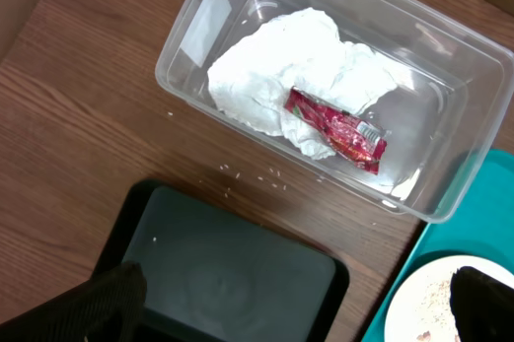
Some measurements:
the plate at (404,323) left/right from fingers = right: 128 millimeters
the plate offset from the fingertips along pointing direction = 196 millimeters
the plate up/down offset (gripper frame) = down: 275 millimeters
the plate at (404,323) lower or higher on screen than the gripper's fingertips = lower
